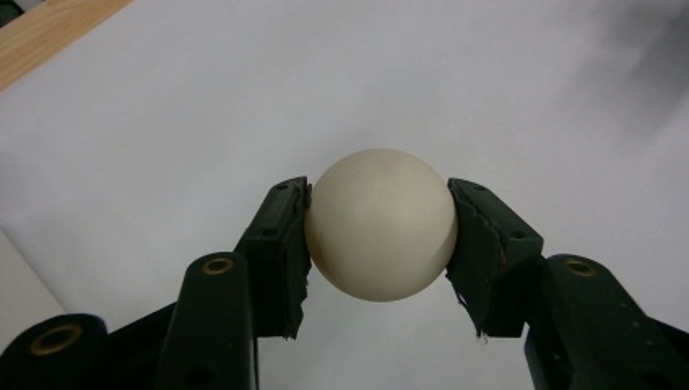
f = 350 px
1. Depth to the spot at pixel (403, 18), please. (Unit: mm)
306
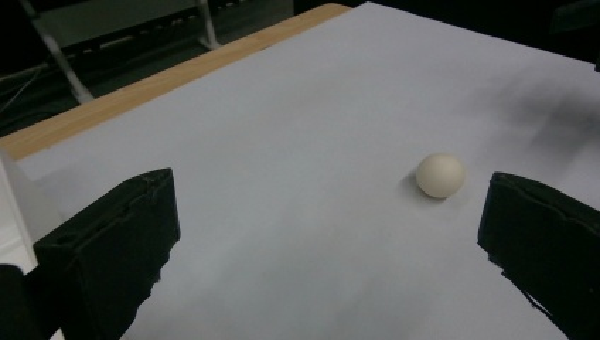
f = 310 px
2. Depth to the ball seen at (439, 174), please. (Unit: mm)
260
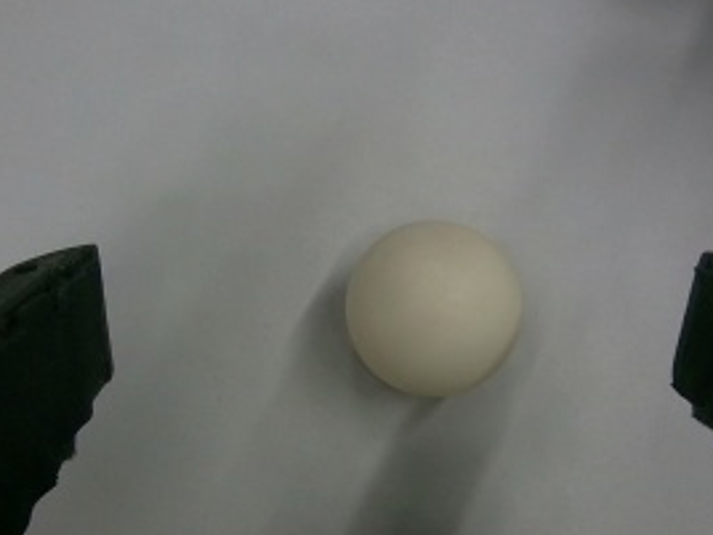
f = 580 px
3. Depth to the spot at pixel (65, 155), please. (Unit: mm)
166
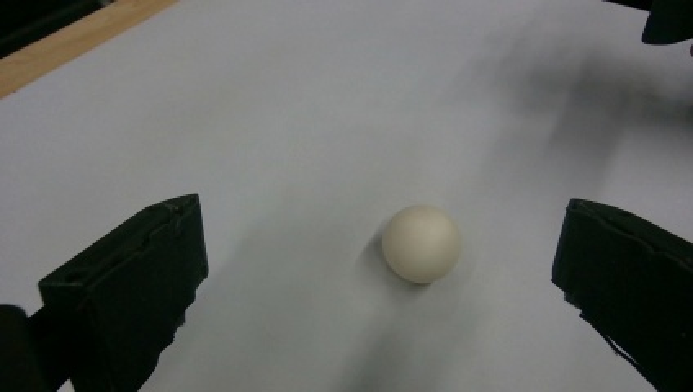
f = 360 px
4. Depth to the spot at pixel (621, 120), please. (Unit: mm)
270
